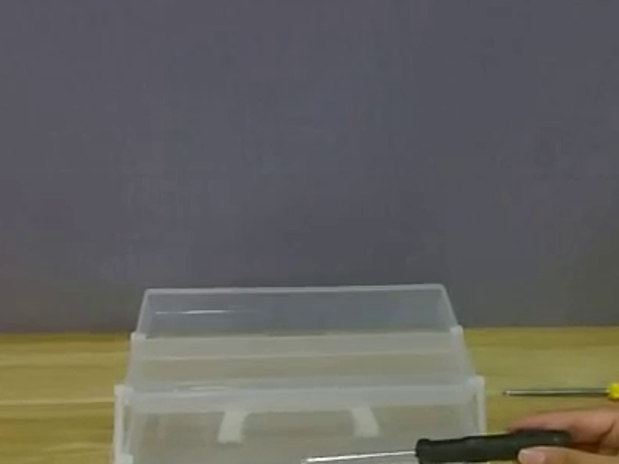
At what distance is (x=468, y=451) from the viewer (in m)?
0.376

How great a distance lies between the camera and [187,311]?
52.0cm

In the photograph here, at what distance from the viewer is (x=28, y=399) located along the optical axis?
59.2cm

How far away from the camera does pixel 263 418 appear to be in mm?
563

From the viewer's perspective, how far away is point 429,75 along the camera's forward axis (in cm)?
51.0

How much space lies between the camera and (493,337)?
2.163 feet

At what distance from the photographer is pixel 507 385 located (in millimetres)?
608

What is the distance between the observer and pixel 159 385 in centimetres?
49.2
